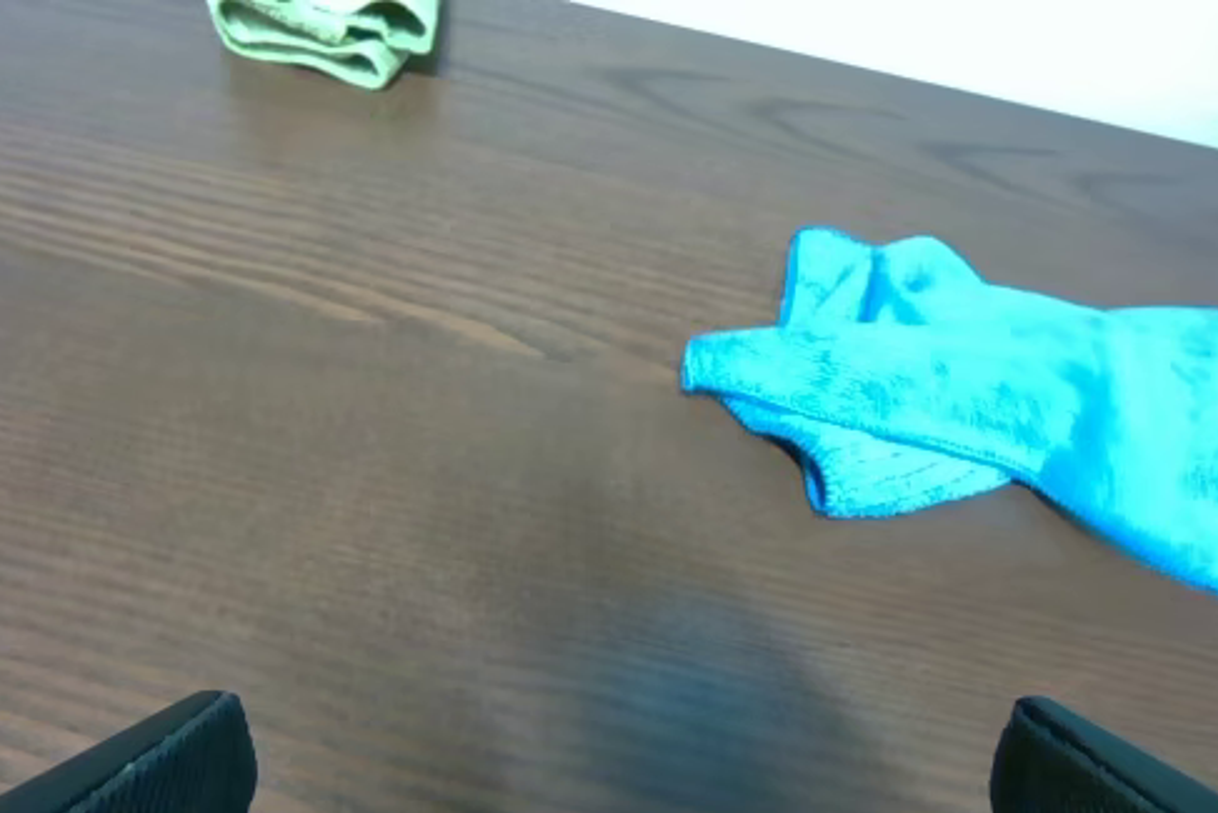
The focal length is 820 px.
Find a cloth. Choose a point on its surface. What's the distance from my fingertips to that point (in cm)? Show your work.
Where the fingertips would meet: pixel (608, 739), depth: about 9.5 cm
Cloth: pixel (351, 38), depth: about 40.8 cm
Ahead = object depth - fingertip depth = 40.8 - 9.5 = 31.3 cm
Right of the fingertips: about -13.3 cm
Down from the fingertips: about -24.3 cm
Distance = sqrt(ahead^2 + right^2 + down^2) = sqrt(31.3^2 + (-13.3)^2 + (-24.3)^2) = 41.8 cm
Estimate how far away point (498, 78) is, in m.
0.455
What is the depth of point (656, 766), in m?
0.220
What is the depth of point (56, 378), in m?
0.269
